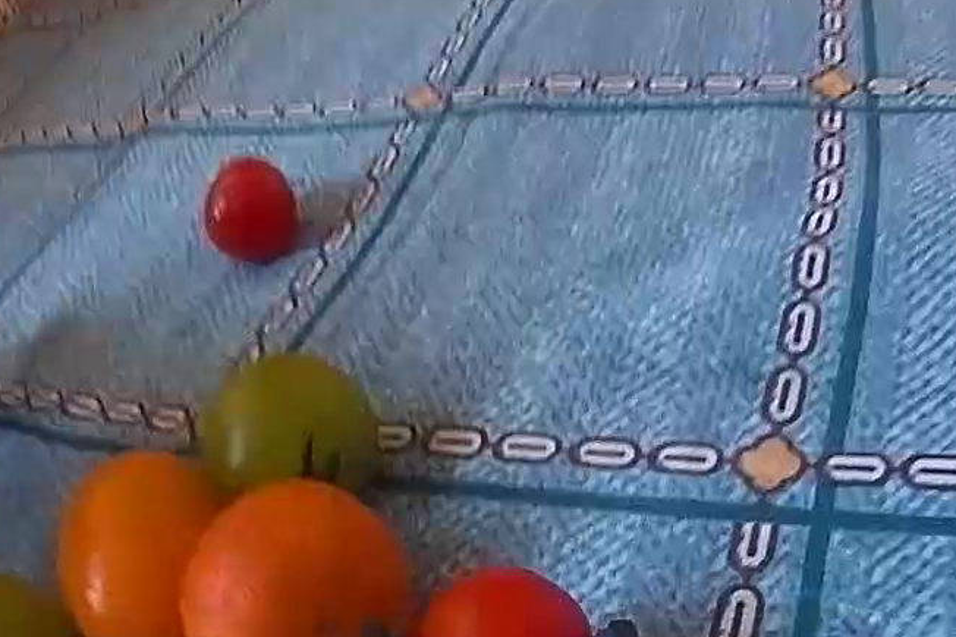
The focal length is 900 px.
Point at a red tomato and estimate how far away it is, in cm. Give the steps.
Location: (251, 207)
Endpoints: (238, 259), (270, 163)
Apparent span = sqrt((270 - 238)^2 + (259 - 163)^2) = 101 px
Actual span ≈ 2.8 cm
Depth = focal length * actual span / apparent span = 900 * 2.8 / 101 = 25.0 cm
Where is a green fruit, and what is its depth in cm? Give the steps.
Location: (292, 413)
Endpoints: (199, 424), (375, 421)
Apparent span = sqrt((375 - 199)^2 + (424 - 421)^2) = 176 px
Actual span ≈ 3.5 cm
Depth = focal length * actual span / apparent span = 900 * 3.5 / 176 = 17.9 cm
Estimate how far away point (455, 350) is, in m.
0.202
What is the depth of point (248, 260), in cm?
24.3
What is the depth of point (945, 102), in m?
0.208
